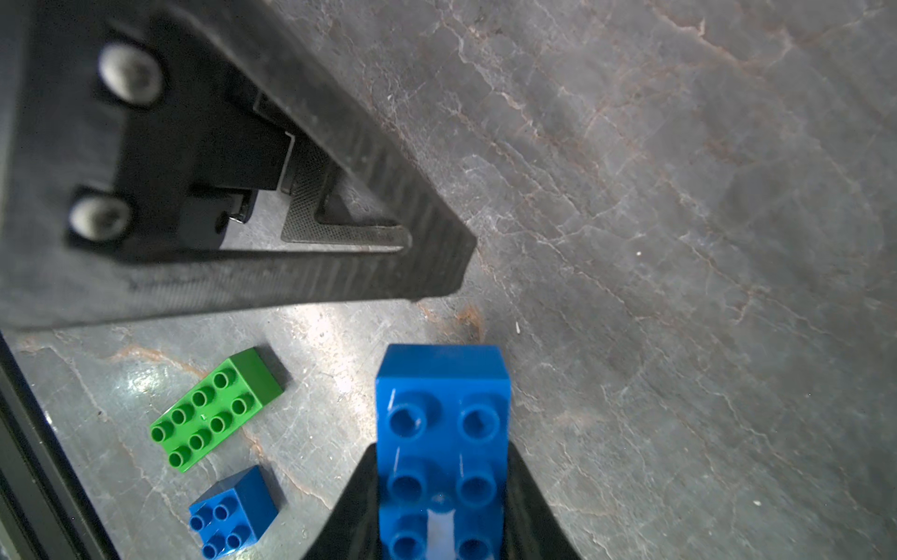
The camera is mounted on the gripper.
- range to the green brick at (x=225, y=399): 6.7 in
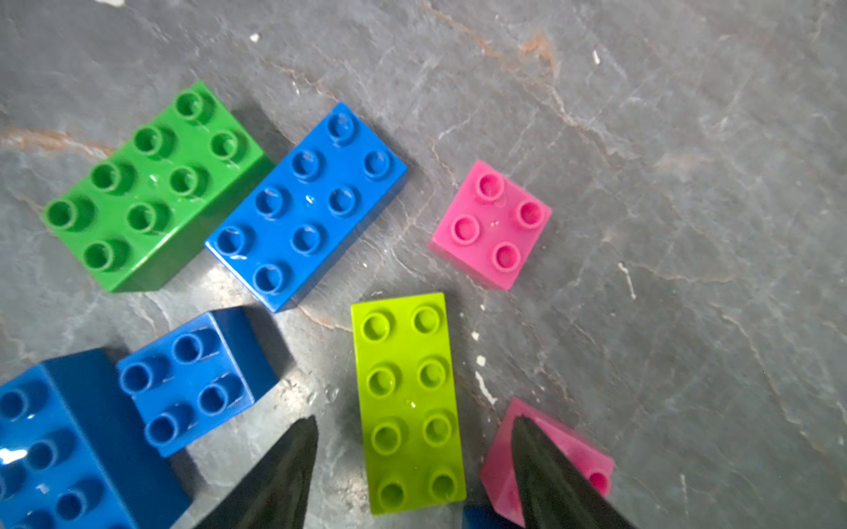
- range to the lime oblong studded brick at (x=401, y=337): 3.9 in
